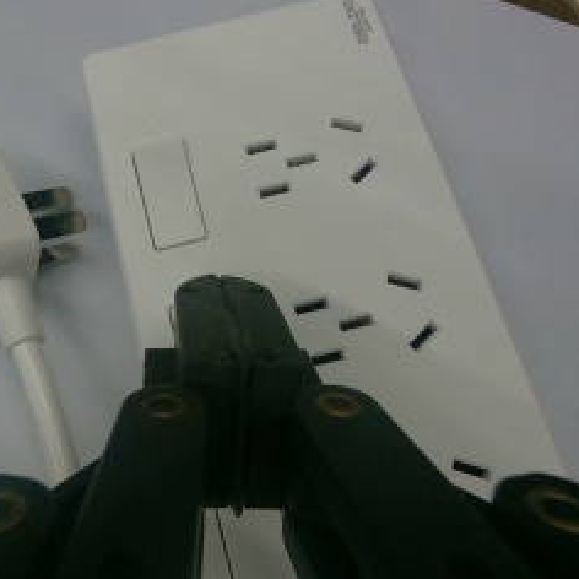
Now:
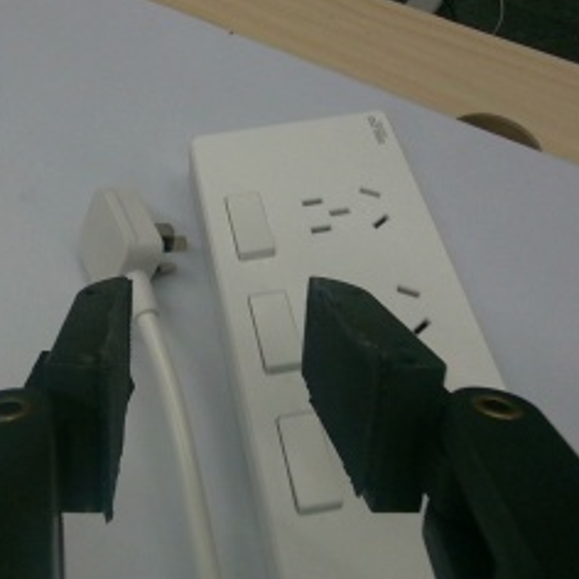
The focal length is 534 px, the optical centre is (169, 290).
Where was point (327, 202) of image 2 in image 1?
[283, 146]
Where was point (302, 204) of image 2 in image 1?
[247, 152]
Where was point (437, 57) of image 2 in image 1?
out of view
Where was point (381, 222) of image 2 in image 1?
[364, 172]
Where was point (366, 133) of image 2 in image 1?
[341, 28]
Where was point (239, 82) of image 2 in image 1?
out of view
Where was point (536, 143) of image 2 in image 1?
out of view
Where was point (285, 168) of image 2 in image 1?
[220, 94]
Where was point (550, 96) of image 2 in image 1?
out of view
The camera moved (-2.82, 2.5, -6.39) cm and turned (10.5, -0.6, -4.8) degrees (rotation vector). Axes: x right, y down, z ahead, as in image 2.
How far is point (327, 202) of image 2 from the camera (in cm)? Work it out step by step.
In image 1: (283, 146)
Lens distortion: small
Corrected for the turn = (283, 146) rotated by (-10.5, 0.6, 4.8) degrees = (293, 257)
Disparity in y = 257 - 202 = 55 px
Pixels from centre = 257 - 290 = -33 px
Depth = (focal length * move down - pixels from centre * move ahead) / disparity = (534 * 2.5 - (-33) * (-6.39)) / 55 = (1335 - 210.87) / 55 = 1124.13 / 55 = 20.4 cm
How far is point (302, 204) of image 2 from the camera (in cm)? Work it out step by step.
In image 1: (247, 152)
Lens distortion: small
Corrected for the turn = (247, 152) rotated by (-10.5, 0.6, 4.8) degrees = (257, 259)
Disparity in y = 259 - 204 = 55 px
Pixels from centre = 259 - 290 = -31 px
Depth = (focal length * move down - pixels from centre * move ahead) / disparity = (534 * 2.5 - (-31) * (-6.39)) / 55 = (1335 - 198.09) / 55 = 1136.91 / 55 = 20.7 cm
